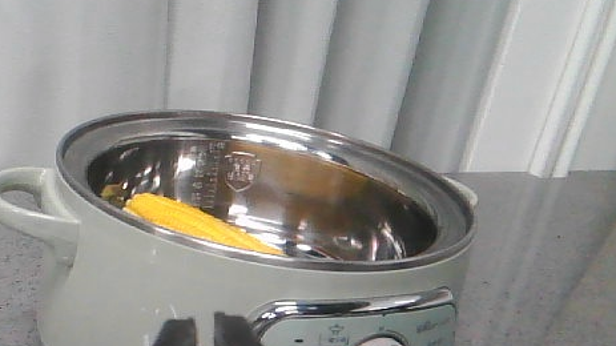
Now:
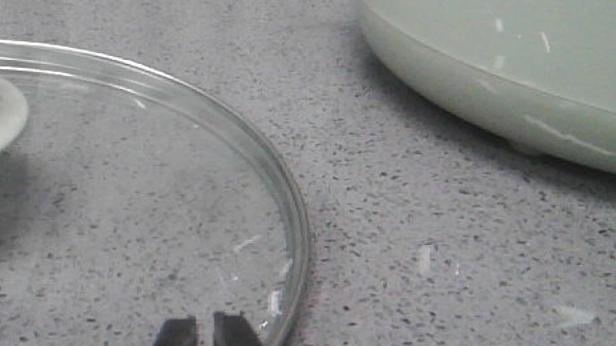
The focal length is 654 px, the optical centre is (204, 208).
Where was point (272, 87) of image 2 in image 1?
out of view
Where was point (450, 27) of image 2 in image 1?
out of view
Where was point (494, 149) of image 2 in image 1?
out of view
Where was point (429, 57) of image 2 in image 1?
out of view
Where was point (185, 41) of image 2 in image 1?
out of view
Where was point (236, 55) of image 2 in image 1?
out of view
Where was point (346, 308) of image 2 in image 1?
out of view
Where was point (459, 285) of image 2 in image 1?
out of view
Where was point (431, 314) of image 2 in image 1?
out of view
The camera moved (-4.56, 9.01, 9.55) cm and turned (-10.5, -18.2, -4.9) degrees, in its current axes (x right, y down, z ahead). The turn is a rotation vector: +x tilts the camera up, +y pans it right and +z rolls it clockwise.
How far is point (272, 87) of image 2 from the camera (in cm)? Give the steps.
Same point in image 1: out of view, so can't triangulate
Depth by eye ≈ 31.2 cm
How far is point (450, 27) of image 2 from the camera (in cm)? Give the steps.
Same point in image 1: out of view, so can't triangulate
Depth by eye ≈ 24.8 cm
